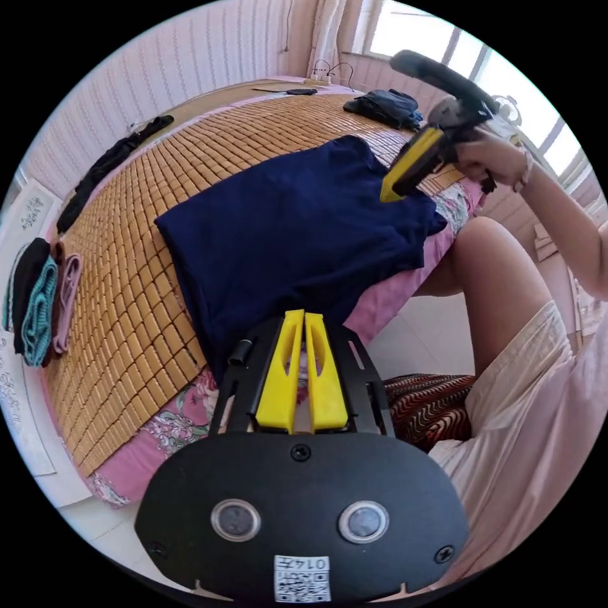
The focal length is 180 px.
> Pixel x=369, y=173 to pixel x=157, y=291, how far (centimetres)? Format: JSON
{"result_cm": 46.7}
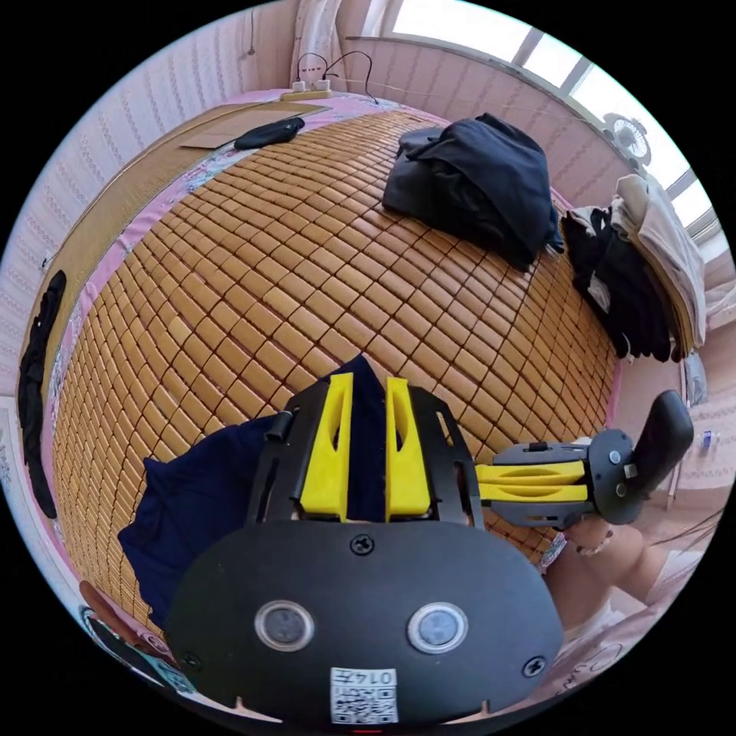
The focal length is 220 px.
> Pixel x=366, y=414 to pixel x=368, y=429, how far (centimetres)? Format: JSON
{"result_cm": 1.6}
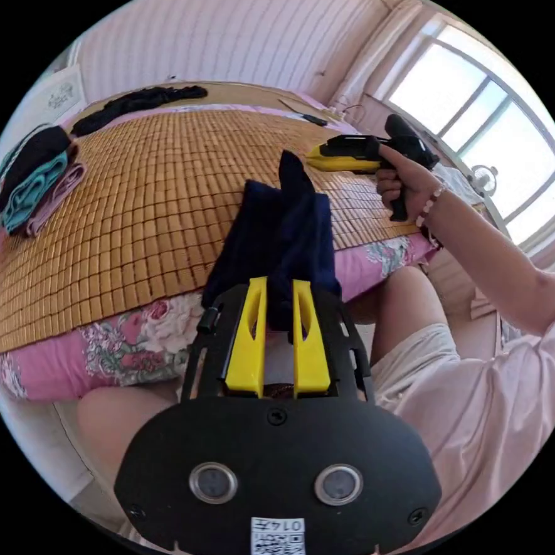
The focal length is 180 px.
> Pixel x=350, y=287 to pixel x=375, y=308, how far (centimetres)? Format: JSON
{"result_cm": 19.8}
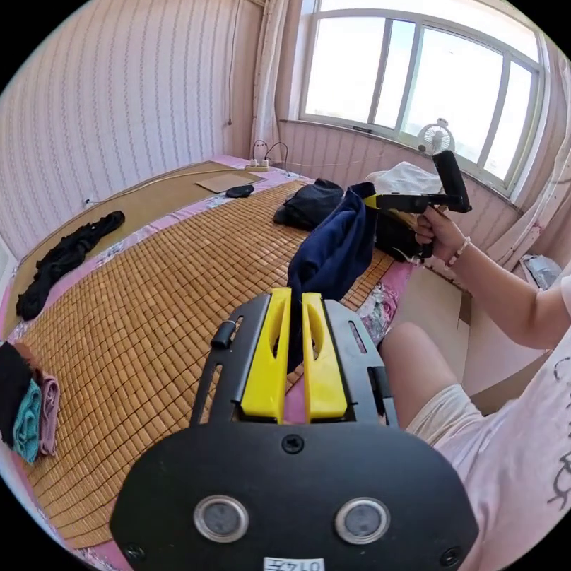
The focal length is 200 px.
> Pixel x=156, y=410 to pixel x=294, y=167, how far (centimetres)? Format: JSON
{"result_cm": 236.1}
